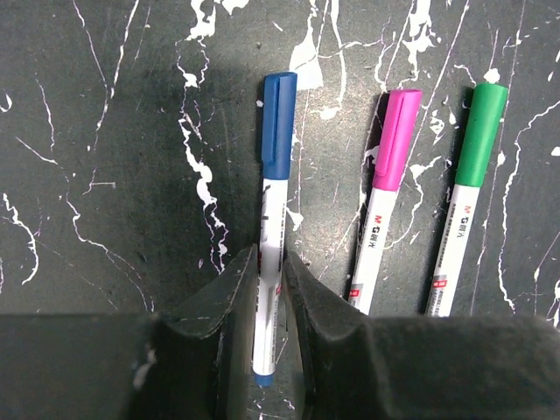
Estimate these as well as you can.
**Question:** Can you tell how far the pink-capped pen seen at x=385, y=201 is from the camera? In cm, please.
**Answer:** 14.3 centimeters from the camera.

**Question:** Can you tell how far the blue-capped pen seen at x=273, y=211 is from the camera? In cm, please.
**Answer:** Depth: 14.1 centimeters.

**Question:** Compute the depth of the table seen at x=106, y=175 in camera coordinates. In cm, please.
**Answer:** The camera is 14.0 centimeters from the table seen at x=106, y=175.

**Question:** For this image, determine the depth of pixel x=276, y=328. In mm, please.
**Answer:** The depth is 166 millimeters.

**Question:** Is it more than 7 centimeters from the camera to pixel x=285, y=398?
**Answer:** Yep

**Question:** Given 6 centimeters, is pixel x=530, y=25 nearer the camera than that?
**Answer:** Nope

